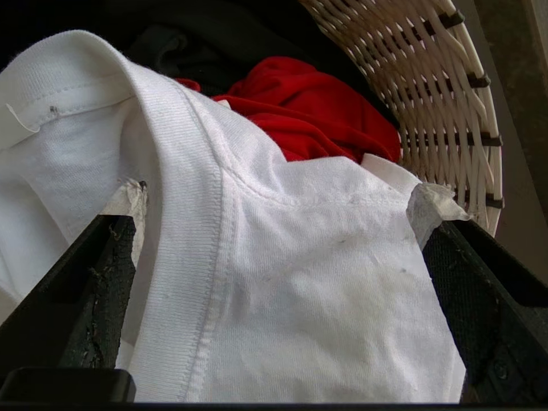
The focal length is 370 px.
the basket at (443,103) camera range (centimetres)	22.9
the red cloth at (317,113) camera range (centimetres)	20.0
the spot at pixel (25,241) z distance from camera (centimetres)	12.5
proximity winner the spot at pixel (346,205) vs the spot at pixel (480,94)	spot at pixel (346,205)
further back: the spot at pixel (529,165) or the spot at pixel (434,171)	spot at pixel (529,165)
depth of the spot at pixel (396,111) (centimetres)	25.8
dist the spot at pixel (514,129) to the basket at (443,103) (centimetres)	24.0
